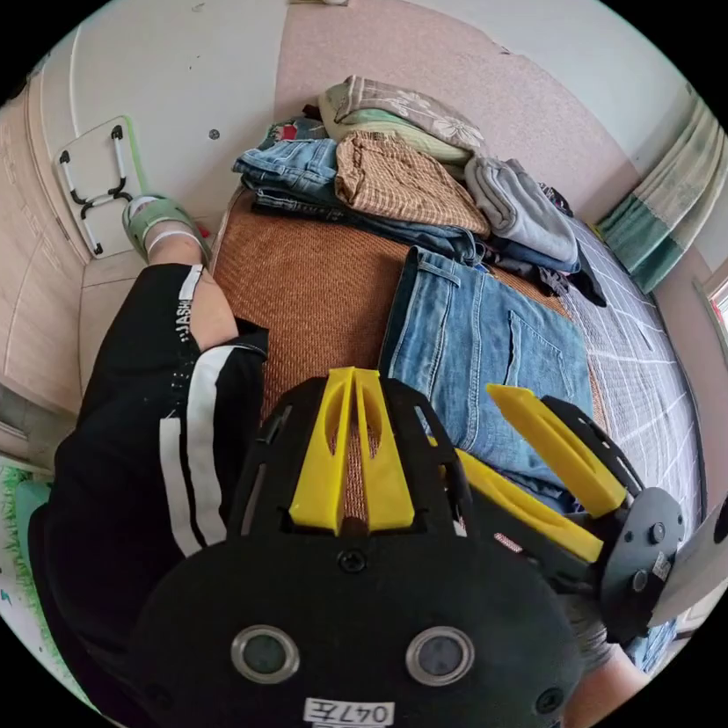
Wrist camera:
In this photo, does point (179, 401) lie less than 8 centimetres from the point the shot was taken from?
no
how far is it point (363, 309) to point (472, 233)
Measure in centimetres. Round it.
33 centimetres
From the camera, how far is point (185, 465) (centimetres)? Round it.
15 centimetres
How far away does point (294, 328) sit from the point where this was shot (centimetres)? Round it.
33 centimetres
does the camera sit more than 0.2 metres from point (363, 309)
yes
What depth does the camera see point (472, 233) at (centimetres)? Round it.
47 centimetres
